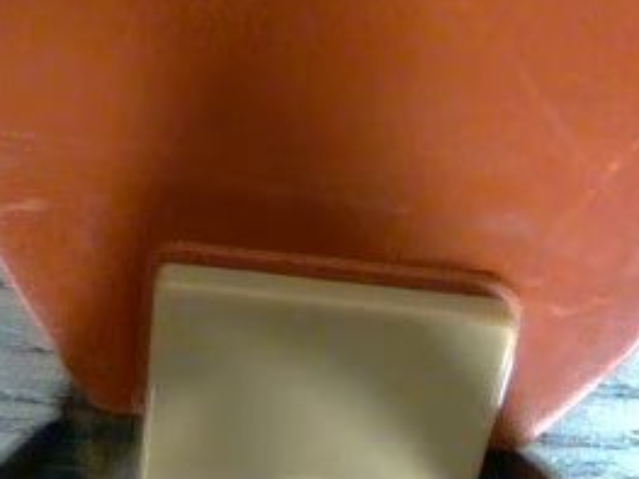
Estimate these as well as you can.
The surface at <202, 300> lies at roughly 7 cm from the camera.
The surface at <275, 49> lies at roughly 7 cm from the camera.
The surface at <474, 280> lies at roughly 8 cm from the camera.
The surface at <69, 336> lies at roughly 8 cm from the camera.
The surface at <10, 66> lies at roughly 7 cm from the camera.
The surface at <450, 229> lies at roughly 8 cm from the camera.
